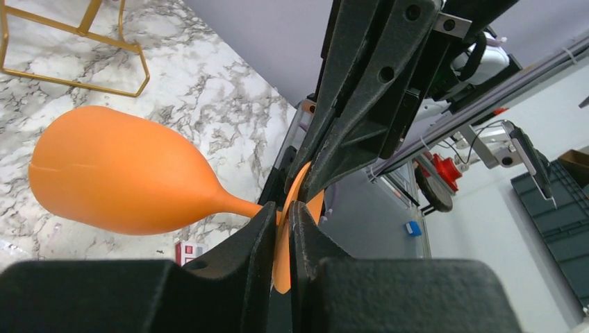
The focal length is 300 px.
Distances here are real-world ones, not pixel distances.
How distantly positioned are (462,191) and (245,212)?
3013 mm

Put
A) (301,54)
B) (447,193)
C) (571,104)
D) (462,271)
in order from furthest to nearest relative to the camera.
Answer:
1. (571,104)
2. (447,193)
3. (301,54)
4. (462,271)

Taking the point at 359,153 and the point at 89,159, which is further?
the point at 359,153

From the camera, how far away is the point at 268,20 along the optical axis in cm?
70.9

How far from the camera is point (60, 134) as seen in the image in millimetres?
175

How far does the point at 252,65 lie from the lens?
781 mm

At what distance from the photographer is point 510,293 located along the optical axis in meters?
1.998

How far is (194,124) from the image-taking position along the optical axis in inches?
20.13

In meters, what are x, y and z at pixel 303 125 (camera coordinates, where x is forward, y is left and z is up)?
(0.766, -0.016, 0.112)

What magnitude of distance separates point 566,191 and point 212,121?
8.600 ft

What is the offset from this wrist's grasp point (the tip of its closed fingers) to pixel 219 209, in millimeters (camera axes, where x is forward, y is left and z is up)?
(32, 40, -5)

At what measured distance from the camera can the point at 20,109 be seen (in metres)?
0.335

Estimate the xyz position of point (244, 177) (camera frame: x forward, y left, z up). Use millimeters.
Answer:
(533, 93, -13)

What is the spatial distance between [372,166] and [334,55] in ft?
2.501

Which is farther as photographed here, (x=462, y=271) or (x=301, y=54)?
(x=301, y=54)

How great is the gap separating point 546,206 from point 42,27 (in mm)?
2835

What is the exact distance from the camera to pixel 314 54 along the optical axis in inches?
29.29

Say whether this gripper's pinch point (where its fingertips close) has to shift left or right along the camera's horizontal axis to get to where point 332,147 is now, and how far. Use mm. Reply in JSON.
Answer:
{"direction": "right", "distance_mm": 26}

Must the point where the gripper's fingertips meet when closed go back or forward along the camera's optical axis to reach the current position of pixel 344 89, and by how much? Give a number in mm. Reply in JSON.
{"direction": "forward", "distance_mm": 20}

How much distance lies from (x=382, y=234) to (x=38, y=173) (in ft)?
2.376

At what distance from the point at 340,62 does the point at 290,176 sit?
0.070 m

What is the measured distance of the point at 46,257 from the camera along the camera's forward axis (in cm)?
28.6

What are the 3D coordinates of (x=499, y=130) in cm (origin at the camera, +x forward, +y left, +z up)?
(74.0, -50.1, 9.9)

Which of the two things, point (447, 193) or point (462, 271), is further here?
point (447, 193)

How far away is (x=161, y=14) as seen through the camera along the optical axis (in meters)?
0.599

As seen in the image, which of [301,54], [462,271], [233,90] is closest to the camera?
[462,271]

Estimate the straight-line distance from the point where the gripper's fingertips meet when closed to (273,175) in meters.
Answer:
0.441
